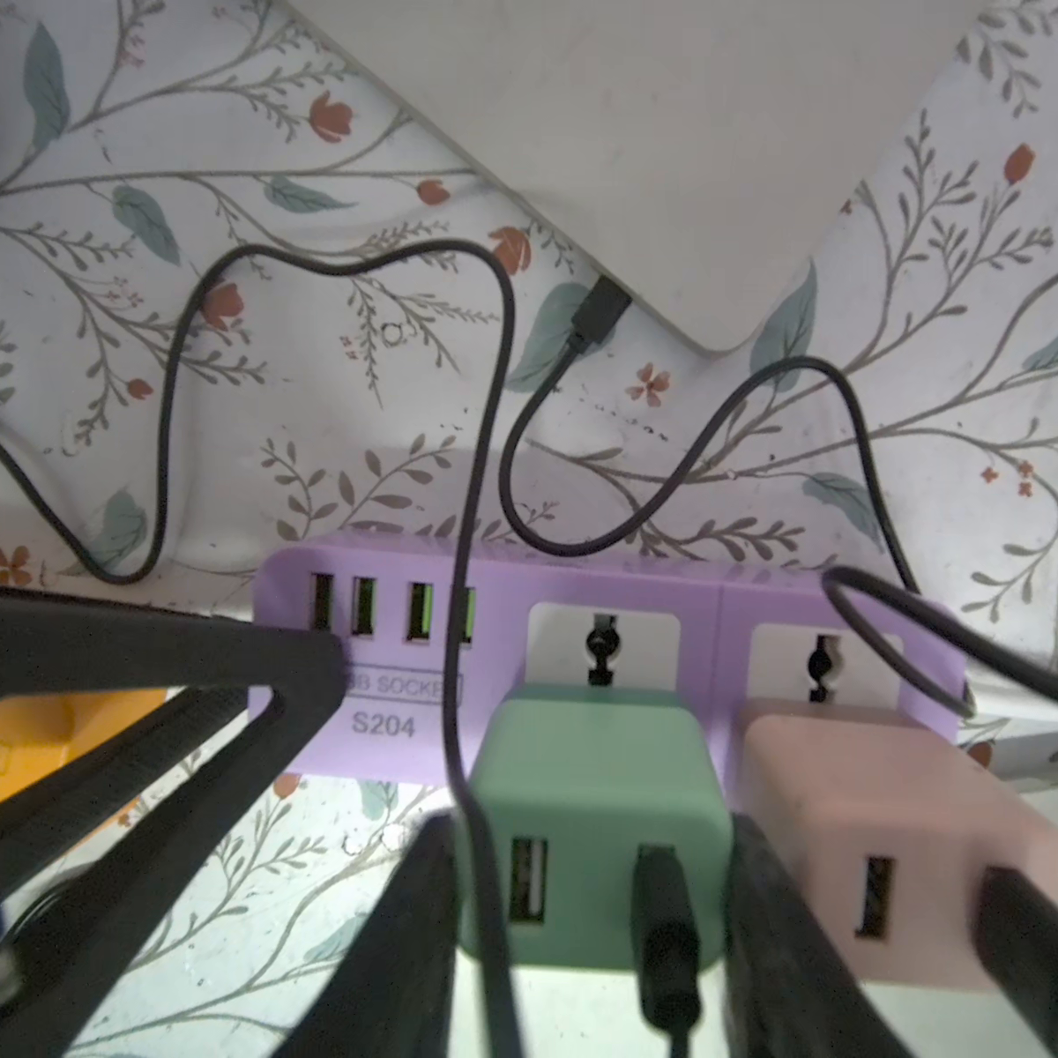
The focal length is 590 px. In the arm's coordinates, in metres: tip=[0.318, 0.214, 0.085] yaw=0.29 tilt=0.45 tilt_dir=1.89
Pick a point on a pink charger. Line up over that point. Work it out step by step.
Pink charger: pixel (887, 824)
Going straight down, the gripper lands at: (593, 856)
Error right in the picture ≈ 0.047 m
Error up in the picture ≈ 0.006 m
Picture right, in the arm's axes = (cos(yaw), sin(yaw)) = (cos(0.29), sin(0.29)) = (0.958, 0.286)
Picture up, in the arm's axes = (-sin(yaw), cos(yaw)) = (-0.286, 0.958)
Move = error right · picture right + error up · picture up = 0.047 · (0.958, 0.286) + 0.006 · (-0.286, 0.958) = (0.043, 0.019) m
Target = tip + move = (0.318, 0.214) + (0.043, 0.019) = (0.361, 0.233) m
Distance to move = √(0.043² + 0.019²) = 0.047 m
Already lined up (within 0.02 m)? 0.047 ≥ 0.02, so no
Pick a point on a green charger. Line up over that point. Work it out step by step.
Green charger: pixel (592, 779)
Going straight down, the gripper lands at: (593, 856)
Error right in the picture ≈ 0.000 m
Error up in the picture ≈ 0.015 m
Picture right, in the arm's axes = (cos(yaw), sin(yaw)) = (cos(0.29), sin(0.29)) = (0.958, 0.286)
Picture up, in the arm's axes = (-sin(yaw), cos(yaw)) = (-0.286, 0.958)
Move = error right · picture right + error up · picture up = 0.000 · (0.958, 0.286) + 0.015 · (-0.286, 0.958) = (-0.004, 0.014) m
Target = tip + move = (0.318, 0.214) + (-0.004, 0.014) = (0.314, 0.228) m
Distance to move = √((-0.004)² + 0.014²) = 0.015 m
Already lined up (within 0.02 m)? 0.015 < 0.02, so yes
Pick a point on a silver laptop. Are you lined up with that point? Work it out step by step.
Silver laptop: pixel (649, 137)
Going straight down, the gripper lands at: (593, 856)
Error right in the picture ≈ 0.012 m
Error up in the picture ≈ 0.139 m
Picture right, in the arm's axes = (cos(yaw), sin(yaw)) = (cos(0.29), sin(0.29)) = (0.958, 0.286)
Picture up, in the arm's axes = (-sin(yaw), cos(yaw)) = (-0.286, 0.958)
Move = error right · picture right + error up · picture up = 0.012 · (0.958, 0.286) + 0.139 · (-0.286, 0.958) = (-0.028, 0.137) m
Target = tip + move = (0.318, 0.214) + (-0.028, 0.137) = (0.290, 0.351) m
Distance to move = √((-0.028)² + 0.137²) = 0.140 m
Lined up (within 0.02 m)? 0.140 ≥ 0.02, so no
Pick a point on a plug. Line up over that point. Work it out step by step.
Plug: pixel (599, 316)
Going straight down, the gripper lands at: (593, 856)
Error right in the picture ≈ 0.000 m
Error up in the picture ≈ 0.098 m
Picture right, in the arm's axes = (cos(yaw), sin(yaw)) = (cos(0.29), sin(0.29)) = (0.958, 0.286)
Picture up, in the arm's axes = (-sin(yaw), cos(yaw)) = (-0.286, 0.958)
Move = error right · picture right + error up · picture up = 0.000 · (0.958, 0.286) + 0.098 · (-0.286, 0.958) = (-0.028, 0.094) m
Target = tip + move = (0.318, 0.214) + (-0.028, 0.094) = (0.290, 0.308) m
Distance to move = √((-0.028)² + 0.094²) = 0.098 m
Already lined up (within 0.02 m)? 0.098 ≥ 0.02, so no
